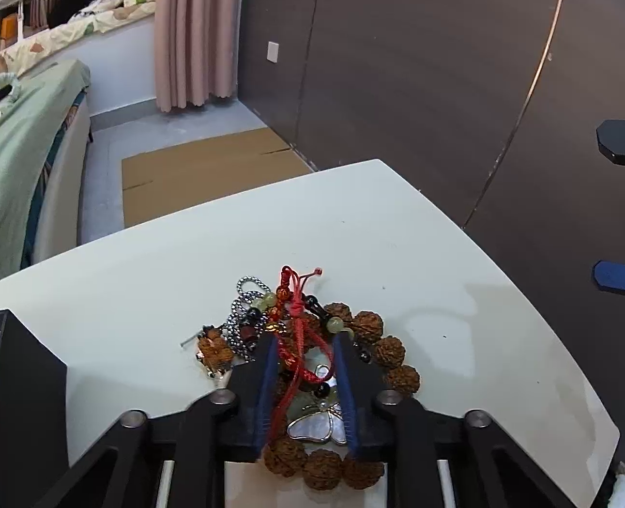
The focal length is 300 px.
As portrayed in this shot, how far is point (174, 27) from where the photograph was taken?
36.57 inches

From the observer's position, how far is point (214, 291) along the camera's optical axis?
16.6cm

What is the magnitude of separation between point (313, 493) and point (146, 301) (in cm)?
13.7

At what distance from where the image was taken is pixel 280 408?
0.368ft

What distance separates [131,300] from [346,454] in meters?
0.14

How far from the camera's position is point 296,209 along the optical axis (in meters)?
0.22

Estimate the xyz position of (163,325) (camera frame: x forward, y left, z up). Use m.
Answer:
(0.146, 0.082, -0.039)

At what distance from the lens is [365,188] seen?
253 millimetres

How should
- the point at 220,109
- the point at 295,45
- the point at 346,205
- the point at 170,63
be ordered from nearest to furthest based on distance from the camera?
1. the point at 346,205
2. the point at 295,45
3. the point at 170,63
4. the point at 220,109

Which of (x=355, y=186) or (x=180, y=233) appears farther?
(x=355, y=186)

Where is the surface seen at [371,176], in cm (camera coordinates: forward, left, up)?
(26.6, -5.4, 7.1)

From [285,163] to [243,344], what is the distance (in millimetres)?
1001

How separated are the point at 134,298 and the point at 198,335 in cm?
4.9

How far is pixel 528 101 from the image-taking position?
371 mm

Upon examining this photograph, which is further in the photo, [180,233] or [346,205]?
[346,205]

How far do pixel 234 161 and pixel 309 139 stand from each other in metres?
0.29

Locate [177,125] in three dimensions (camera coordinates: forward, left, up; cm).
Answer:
(122.4, 63.5, 62.0)

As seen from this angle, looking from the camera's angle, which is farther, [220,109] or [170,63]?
[220,109]

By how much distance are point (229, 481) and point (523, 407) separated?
0.567ft

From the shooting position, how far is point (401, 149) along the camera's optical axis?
0.68 m

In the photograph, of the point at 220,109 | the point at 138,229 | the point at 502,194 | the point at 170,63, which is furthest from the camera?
the point at 220,109

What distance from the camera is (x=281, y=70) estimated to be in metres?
1.01

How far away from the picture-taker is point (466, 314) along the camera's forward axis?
17.7 centimetres
